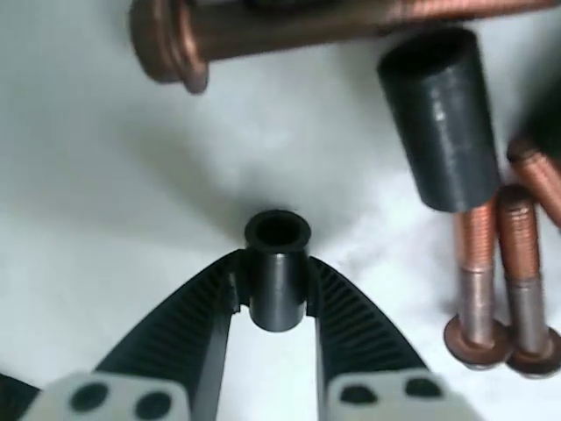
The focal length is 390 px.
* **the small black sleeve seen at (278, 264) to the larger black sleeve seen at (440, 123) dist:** 5.5 cm
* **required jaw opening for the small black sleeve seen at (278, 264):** 1.8 cm
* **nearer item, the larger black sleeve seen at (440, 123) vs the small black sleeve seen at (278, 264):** The larger black sleeve
